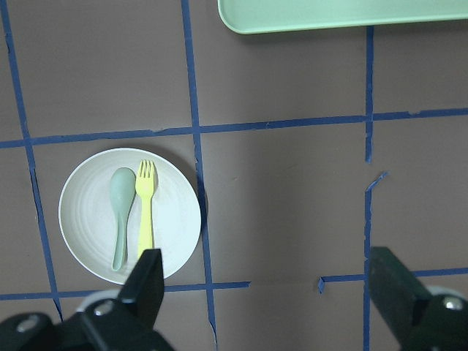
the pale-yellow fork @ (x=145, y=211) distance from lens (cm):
48
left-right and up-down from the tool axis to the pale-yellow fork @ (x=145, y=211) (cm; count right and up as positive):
-15, -8
